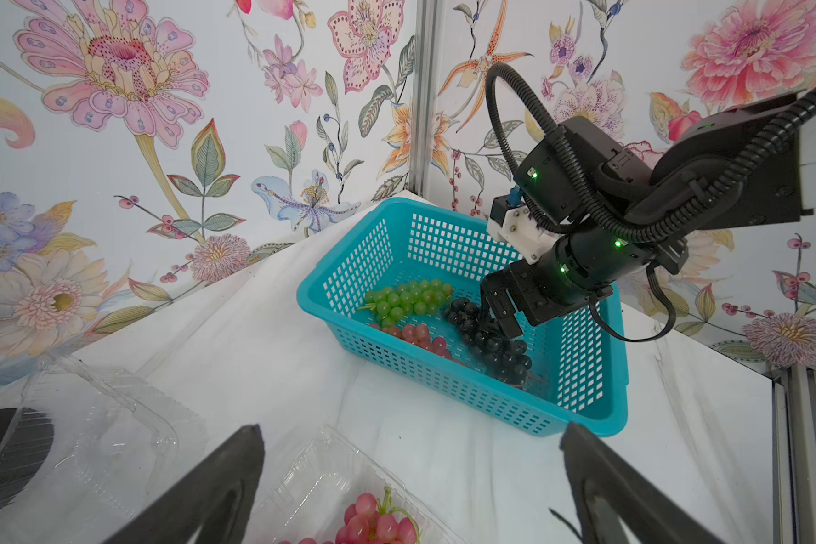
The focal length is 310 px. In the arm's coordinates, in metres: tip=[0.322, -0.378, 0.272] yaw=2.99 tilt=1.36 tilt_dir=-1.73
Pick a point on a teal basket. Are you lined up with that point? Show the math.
Teal basket: pixel (457, 392)
Going straight down, the gripper lands: below the image
Error right in the image ≈ 0.063 m
Error up in the image ≈ 0.150 m
Image right, in the arm's axes = (cos(yaw), sin(yaw)) = (cos(2.99), sin(2.99)) = (-0.989, 0.151)
Image up, in the arm's axes = (-sin(yaw), cos(yaw)) = (-0.151, -0.989)
Move = error right × image right + error up × image up = 0.063 × (-0.989, 0.151) + 0.150 × (-0.151, -0.989) = (-0.085, -0.139) m
Goal = tip + move = (0.322, -0.378) + (-0.085, -0.139) = (0.237, -0.517) m
Distance to move = √((-0.085)² + (-0.139)²) = 0.163 m
Lined up (within 0.02 m)? 0.163 ≥ 0.02, so no
